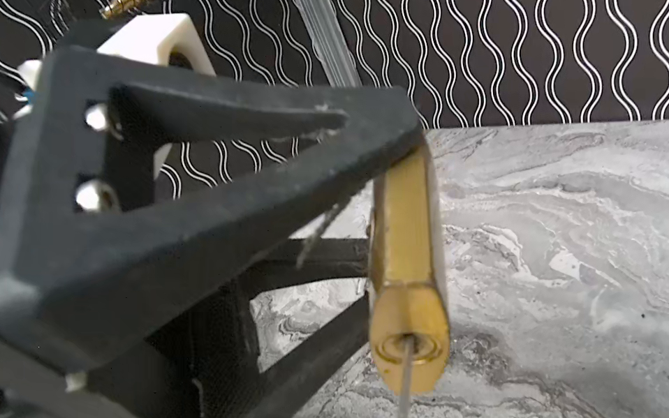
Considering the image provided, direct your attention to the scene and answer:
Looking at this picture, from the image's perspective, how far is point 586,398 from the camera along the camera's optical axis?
24.6 centimetres

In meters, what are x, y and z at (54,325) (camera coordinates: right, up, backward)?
(-0.042, -0.017, -0.075)

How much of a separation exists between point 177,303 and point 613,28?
0.56 meters

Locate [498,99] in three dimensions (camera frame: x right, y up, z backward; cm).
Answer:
(22.8, 13.9, -64.6)

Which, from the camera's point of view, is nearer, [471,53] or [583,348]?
[583,348]

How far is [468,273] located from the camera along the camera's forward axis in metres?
0.39

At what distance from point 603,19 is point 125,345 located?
569mm

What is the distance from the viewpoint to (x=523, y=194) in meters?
0.46

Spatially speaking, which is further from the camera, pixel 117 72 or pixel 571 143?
pixel 571 143

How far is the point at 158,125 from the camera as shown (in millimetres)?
115

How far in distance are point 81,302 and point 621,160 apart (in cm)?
47.4

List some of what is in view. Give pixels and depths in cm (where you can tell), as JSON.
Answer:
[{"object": "keyhole", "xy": [409, 345], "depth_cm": 9.3}, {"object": "thin key", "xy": [402, 417]}]

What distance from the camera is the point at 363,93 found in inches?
4.24

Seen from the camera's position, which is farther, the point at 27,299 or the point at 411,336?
the point at 411,336

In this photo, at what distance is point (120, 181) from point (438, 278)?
2.48 inches

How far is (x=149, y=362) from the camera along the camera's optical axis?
0.356 ft

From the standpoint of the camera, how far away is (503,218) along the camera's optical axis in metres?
0.44

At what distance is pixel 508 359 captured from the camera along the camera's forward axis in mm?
294
